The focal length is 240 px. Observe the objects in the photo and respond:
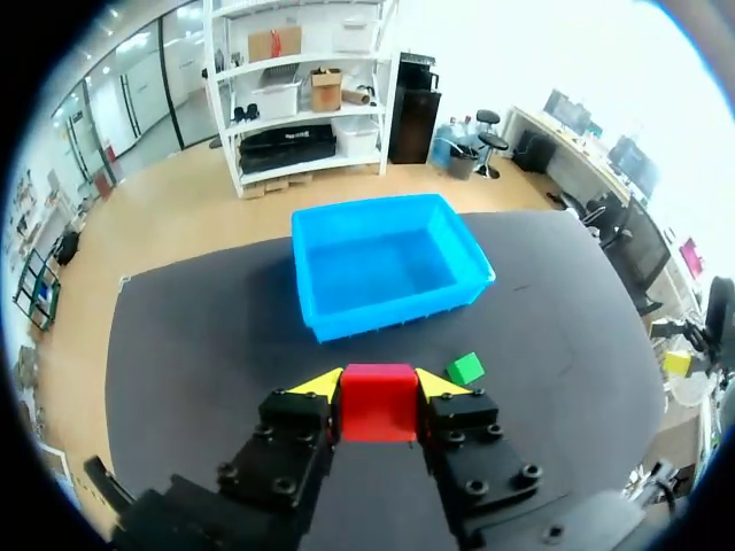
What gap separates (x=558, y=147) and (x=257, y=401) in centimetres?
327.5

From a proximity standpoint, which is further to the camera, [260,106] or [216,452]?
[260,106]

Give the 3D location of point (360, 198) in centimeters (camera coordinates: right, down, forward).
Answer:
(-12.5, -56.1, 156.9)

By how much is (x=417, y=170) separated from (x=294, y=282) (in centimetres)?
184.4

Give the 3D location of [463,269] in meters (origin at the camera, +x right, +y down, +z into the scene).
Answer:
(0.120, -0.016, 0.327)

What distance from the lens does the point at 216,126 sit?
6.741ft

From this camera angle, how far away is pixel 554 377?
0.886 ft

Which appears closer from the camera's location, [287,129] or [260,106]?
[260,106]

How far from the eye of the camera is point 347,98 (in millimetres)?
1301

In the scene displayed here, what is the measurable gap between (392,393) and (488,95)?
101.66 inches

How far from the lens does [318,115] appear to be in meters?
1.199

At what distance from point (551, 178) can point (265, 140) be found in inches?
120.06

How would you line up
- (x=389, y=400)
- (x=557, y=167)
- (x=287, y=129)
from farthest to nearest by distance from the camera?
1. (x=557, y=167)
2. (x=287, y=129)
3. (x=389, y=400)

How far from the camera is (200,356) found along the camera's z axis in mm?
249

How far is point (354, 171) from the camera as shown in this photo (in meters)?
1.759

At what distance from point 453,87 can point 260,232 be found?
1.946m

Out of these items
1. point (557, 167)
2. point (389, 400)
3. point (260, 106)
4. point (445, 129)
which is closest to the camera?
point (389, 400)

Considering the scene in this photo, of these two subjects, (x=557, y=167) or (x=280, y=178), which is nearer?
(x=280, y=178)

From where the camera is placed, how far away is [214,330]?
10.77 inches

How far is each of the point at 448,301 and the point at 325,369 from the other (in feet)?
0.553

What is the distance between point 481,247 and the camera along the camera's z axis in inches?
15.64

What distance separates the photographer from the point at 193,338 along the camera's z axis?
0.261 metres

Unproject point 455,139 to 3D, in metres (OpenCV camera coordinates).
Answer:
(0.652, -1.200, 1.727)
